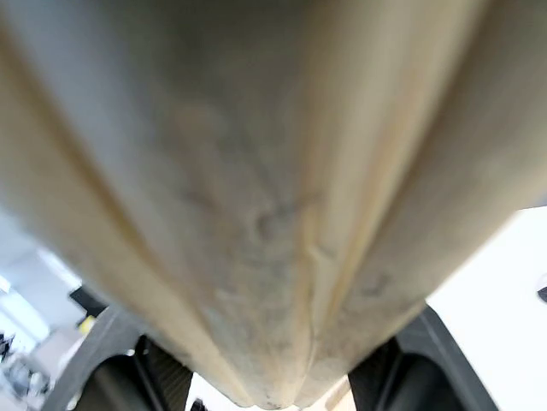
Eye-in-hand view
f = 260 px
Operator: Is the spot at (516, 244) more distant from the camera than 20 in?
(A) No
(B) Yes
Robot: A
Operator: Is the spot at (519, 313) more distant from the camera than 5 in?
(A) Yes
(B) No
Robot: A
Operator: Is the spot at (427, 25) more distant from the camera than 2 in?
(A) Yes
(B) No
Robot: B
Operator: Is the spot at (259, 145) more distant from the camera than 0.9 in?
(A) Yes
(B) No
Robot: A
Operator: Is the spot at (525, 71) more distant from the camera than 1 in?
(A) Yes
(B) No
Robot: A
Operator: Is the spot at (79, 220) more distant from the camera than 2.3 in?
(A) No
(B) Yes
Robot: A
